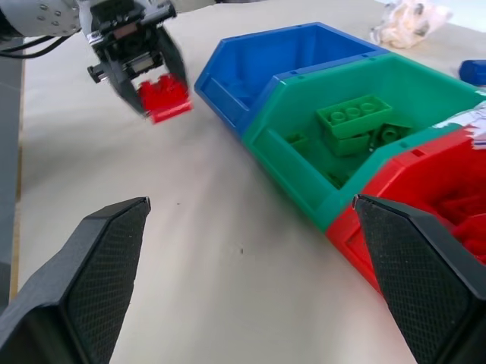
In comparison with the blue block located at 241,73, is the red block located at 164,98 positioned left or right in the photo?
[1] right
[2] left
[2]
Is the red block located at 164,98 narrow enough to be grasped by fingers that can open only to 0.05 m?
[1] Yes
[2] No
[1]
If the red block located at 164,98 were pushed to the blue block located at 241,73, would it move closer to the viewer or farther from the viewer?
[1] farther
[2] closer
[1]
